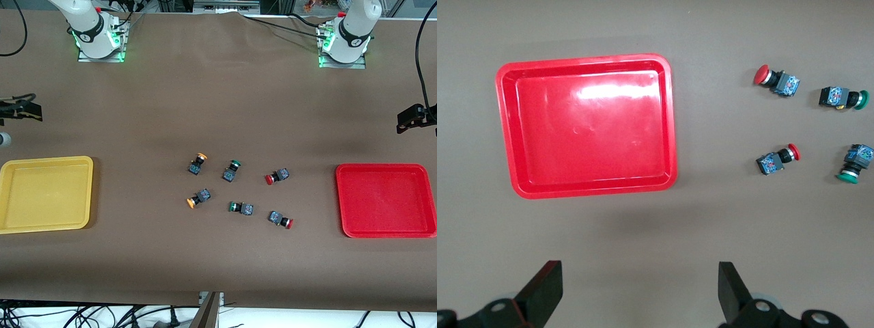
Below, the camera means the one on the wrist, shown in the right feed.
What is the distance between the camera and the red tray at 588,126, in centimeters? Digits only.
53.6

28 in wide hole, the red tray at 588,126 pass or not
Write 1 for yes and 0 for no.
1

